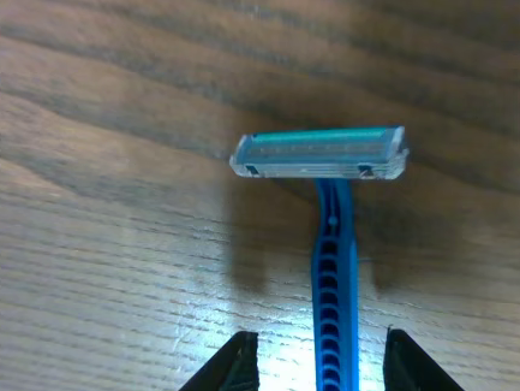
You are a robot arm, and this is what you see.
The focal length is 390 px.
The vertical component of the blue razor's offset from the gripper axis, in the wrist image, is 1.8 in up.
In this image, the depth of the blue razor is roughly 3.5 in.
